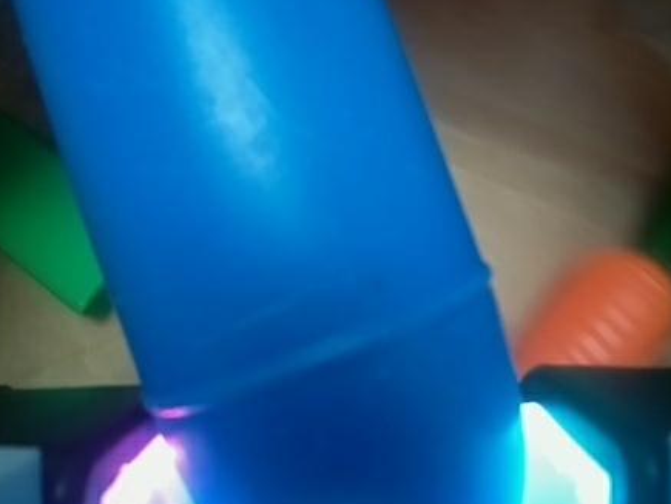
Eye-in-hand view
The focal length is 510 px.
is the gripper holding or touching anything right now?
A smooth blue cylindrical object sits between the two fingers, and it looks like they're gripping it.
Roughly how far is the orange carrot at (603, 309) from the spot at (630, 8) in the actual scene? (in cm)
7.2 centimeters
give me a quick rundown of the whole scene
A big blue cylindrical object fills the middle of the view, between two dark gripper fingers with bright glowing lights. Behind it on a light wood-like surface are a green object on the left and a ridged orange one on the right, with a bit more green at the right edge. The background is blurry and gets darker toward the top right.
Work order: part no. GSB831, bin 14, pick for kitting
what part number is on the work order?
GSB831
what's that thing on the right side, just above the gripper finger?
It's a rounded orange object with ridges, and it looks like a toy carrot.
